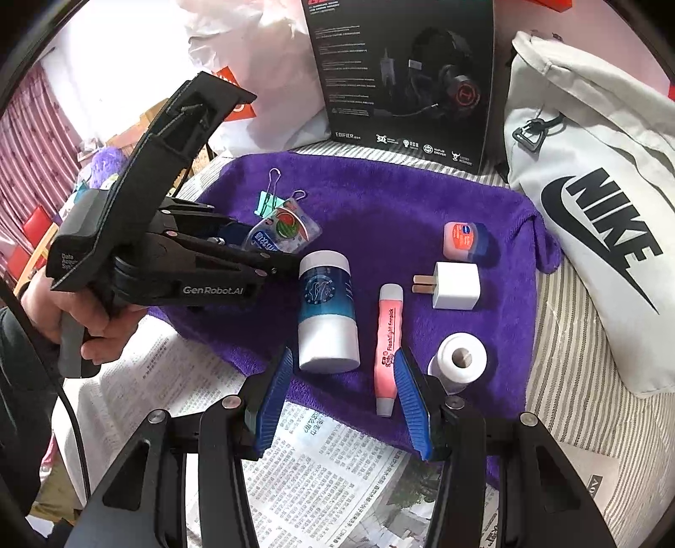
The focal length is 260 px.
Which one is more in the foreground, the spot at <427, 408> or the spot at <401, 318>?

The spot at <427, 408>.

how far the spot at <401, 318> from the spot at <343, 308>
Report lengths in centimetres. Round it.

5 centimeters.

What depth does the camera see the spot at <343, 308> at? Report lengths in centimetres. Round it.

15 centimeters.

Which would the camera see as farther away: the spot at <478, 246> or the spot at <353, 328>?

The spot at <478, 246>.

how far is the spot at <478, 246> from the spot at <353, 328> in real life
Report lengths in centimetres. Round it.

11 centimeters.

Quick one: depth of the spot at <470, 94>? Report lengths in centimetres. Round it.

18 centimeters.

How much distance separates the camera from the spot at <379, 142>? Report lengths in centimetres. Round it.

30 centimeters.

